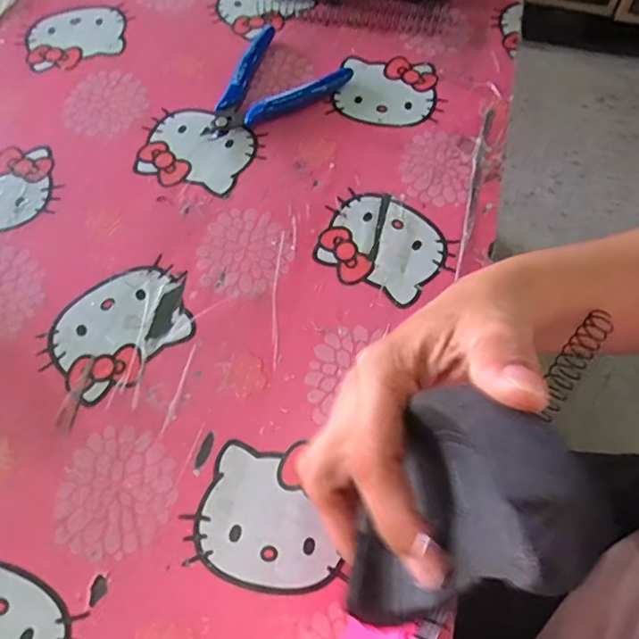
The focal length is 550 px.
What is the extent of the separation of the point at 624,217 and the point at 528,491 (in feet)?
4.890

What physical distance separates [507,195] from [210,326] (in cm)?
123.4

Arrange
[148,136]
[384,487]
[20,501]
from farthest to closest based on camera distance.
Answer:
[148,136] > [20,501] > [384,487]

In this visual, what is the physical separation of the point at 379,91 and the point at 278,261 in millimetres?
170

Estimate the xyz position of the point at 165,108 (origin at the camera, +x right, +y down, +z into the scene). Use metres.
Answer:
(-0.117, -0.160, 0.418)

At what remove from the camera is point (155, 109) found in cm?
41.7

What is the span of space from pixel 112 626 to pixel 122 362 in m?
0.137

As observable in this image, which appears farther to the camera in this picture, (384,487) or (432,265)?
(432,265)

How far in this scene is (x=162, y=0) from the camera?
1.571 feet

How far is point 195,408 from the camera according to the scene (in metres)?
0.313

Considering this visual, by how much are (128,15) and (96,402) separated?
1.134 feet

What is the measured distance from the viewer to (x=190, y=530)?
28.4cm

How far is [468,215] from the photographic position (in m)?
0.375

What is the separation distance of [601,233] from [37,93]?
53.74 inches

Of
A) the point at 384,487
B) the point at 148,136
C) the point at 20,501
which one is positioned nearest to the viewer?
the point at 384,487

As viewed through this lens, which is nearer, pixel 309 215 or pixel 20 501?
pixel 20 501

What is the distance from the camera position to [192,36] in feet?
1.497

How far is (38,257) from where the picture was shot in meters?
0.356

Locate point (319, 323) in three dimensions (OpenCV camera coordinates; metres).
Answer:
(0.000, 0.002, 0.338)

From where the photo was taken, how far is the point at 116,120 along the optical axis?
1.352ft

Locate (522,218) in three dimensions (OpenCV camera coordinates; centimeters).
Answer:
(50.8, -25.4, 138.1)

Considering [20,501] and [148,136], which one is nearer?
[20,501]

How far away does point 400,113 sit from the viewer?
41.7 cm
